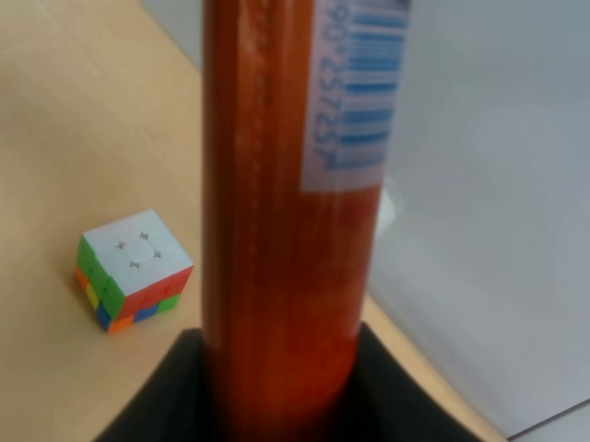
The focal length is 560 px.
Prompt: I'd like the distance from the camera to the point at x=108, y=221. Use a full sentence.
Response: The camera is separated from the point at x=108, y=221 by 18.3 inches.

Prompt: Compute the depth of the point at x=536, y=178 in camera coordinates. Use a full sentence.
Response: The image puts the point at x=536, y=178 at a depth of 16.0 inches.

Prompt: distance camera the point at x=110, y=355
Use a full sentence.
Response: Relative to the camera, the point at x=110, y=355 sits at a depth of 15.6 inches.

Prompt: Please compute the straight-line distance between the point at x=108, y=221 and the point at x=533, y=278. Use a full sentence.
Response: The 3D distance between the point at x=108, y=221 and the point at x=533, y=278 comes to 13.3 inches.

